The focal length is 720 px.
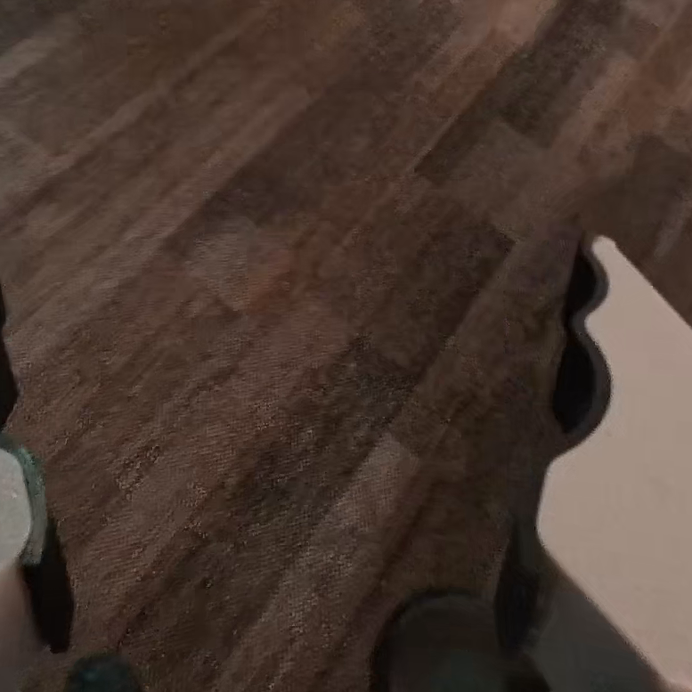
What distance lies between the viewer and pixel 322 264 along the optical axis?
131.1cm

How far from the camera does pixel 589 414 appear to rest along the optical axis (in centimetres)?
9.4

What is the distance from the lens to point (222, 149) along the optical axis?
135.3cm

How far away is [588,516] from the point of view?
78mm

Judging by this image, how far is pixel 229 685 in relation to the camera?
1010mm

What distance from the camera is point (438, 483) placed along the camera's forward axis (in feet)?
3.96

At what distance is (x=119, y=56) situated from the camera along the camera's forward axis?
1.37m

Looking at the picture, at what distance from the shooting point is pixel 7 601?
67 mm
